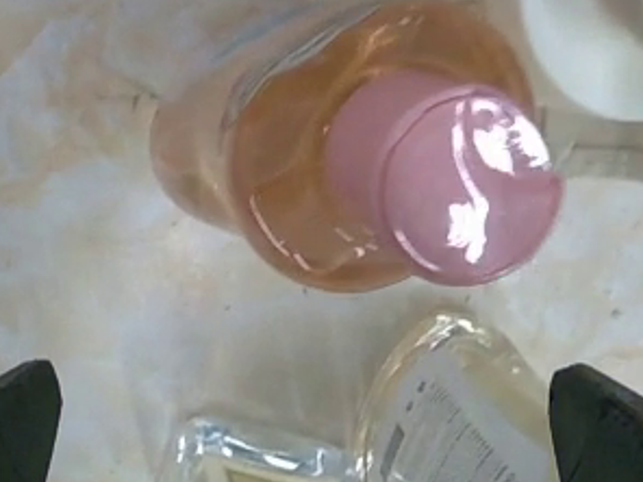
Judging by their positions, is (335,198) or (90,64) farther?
(90,64)

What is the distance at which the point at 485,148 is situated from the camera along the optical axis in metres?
0.123

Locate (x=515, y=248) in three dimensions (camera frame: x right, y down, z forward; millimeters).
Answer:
(29, 1, 128)

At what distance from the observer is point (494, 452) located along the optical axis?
0.855 ft

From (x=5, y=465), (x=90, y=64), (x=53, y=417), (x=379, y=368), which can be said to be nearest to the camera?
(x=5, y=465)

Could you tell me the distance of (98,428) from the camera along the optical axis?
335 millimetres

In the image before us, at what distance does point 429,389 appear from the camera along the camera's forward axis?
31.4cm

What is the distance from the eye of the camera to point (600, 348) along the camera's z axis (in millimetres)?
376

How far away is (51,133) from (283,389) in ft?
0.447

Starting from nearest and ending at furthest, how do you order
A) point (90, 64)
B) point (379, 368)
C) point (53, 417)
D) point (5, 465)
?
point (5, 465) → point (53, 417) → point (90, 64) → point (379, 368)

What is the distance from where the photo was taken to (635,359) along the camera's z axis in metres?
0.381

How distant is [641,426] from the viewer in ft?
0.366

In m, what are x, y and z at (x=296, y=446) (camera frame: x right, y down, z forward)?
(-0.011, 0.087, 0.354)

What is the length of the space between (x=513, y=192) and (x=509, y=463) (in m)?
0.149

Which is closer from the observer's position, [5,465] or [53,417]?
[5,465]

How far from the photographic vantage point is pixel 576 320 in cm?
36.9

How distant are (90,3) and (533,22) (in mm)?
166

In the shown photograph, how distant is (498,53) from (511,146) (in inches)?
1.78

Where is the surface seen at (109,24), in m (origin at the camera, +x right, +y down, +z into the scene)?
(-0.075, -0.076, 0.299)

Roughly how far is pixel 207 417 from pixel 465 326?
11.3cm

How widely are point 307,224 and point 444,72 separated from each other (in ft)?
0.122

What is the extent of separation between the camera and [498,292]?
35.8 centimetres

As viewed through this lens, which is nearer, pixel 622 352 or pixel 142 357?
pixel 142 357
